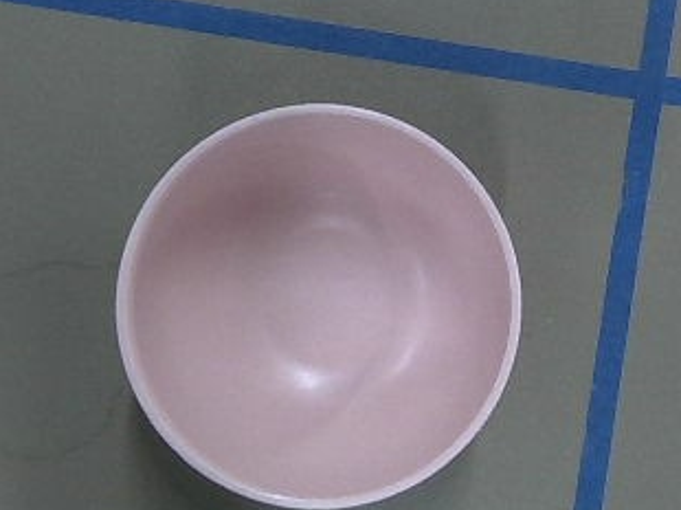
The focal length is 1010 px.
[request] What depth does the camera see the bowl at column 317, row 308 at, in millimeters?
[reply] About 363 millimeters
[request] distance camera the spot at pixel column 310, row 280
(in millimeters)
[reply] About 365 millimeters
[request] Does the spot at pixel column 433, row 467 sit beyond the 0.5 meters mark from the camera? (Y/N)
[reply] N
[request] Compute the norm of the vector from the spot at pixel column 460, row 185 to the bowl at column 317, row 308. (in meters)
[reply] About 0.080 meters
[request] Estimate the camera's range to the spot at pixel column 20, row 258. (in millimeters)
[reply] About 366 millimeters
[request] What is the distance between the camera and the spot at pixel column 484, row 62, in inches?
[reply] About 14.3 inches
